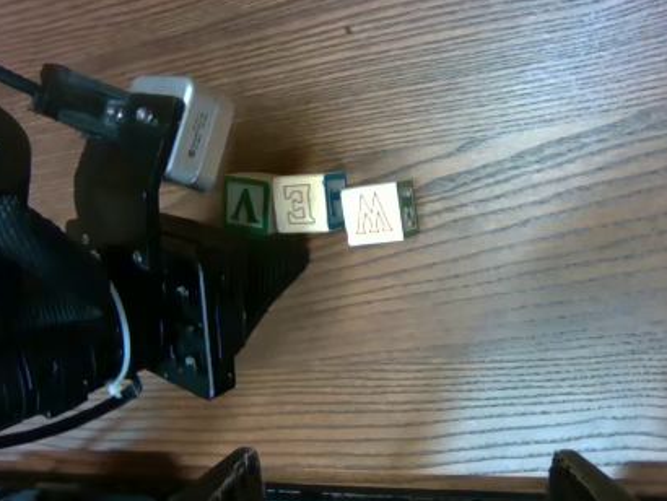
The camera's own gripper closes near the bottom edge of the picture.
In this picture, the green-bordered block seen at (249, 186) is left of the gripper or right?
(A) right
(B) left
B
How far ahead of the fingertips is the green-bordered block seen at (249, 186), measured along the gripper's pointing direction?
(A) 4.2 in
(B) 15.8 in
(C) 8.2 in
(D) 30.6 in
C
